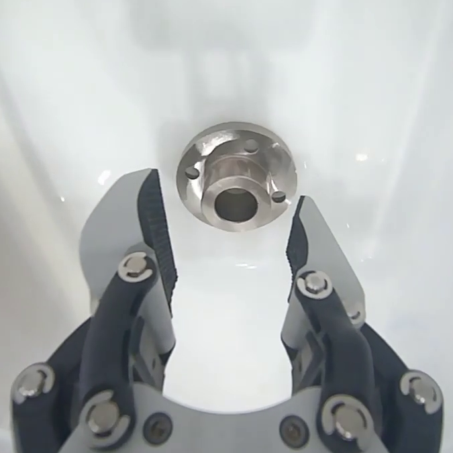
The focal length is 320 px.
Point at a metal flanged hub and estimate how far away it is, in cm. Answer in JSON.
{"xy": [235, 182], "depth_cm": 12.9}
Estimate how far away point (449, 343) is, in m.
0.232
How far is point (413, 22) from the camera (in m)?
0.113
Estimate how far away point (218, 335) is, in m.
0.234
